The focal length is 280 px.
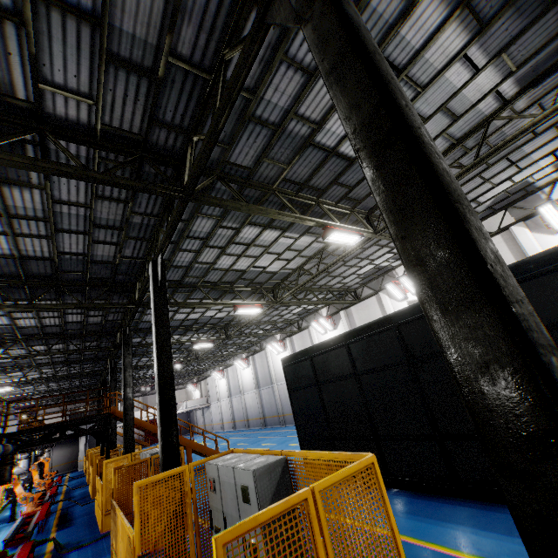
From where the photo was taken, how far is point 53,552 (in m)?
9.31

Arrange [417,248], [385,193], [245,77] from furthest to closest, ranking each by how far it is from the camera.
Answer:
1. [245,77]
2. [385,193]
3. [417,248]

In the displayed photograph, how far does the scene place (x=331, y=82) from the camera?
256 centimetres

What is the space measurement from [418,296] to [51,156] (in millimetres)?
8182

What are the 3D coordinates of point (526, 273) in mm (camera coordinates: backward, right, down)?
(-5691, 5042, -116)

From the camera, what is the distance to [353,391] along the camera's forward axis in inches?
363

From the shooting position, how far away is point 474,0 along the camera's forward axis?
5.41 m

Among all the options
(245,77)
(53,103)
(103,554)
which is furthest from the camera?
(103,554)

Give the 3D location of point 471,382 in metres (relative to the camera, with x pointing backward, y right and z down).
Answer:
(-1.56, 1.08, 0.58)

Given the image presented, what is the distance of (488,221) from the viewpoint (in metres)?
14.6

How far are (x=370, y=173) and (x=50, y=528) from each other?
1874 centimetres

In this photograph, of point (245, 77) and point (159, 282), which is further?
point (159, 282)

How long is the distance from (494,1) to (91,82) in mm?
7984

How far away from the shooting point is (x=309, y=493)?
266cm

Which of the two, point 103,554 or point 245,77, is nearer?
point 245,77

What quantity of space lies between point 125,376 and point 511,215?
20.8 meters

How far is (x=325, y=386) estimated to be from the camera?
1027cm

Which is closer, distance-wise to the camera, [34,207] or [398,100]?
[398,100]

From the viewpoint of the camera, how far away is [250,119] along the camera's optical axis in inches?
259

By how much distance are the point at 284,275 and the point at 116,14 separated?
12.6 metres

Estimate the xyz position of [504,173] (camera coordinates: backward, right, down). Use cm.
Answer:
(-1133, 915, -427)

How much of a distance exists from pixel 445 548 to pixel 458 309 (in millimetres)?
6001

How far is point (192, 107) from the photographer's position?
6.09 metres
